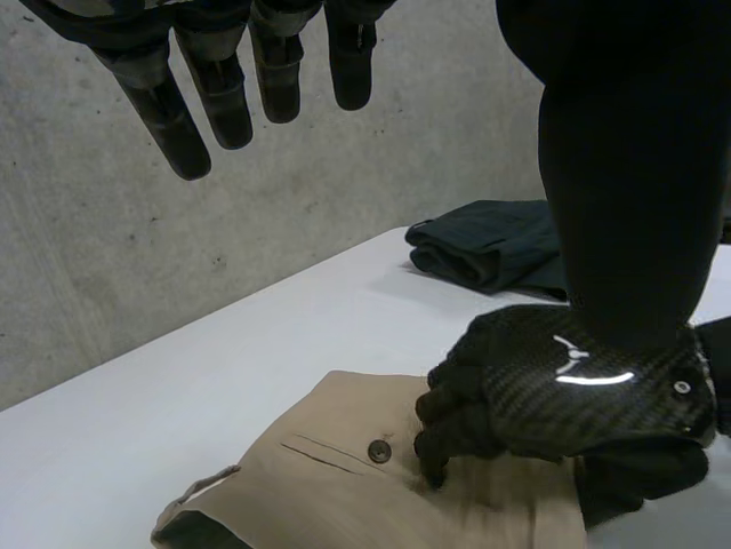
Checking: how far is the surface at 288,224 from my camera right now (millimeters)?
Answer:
809 millimeters or so.
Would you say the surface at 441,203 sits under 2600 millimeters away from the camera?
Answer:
yes
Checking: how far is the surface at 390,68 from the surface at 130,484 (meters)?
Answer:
roughly 0.866 meters
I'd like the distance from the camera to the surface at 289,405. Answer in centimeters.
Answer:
44.3 centimeters from the camera.
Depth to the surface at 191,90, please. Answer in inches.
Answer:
Depth: 25.7 inches.
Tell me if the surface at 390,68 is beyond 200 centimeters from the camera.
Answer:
no
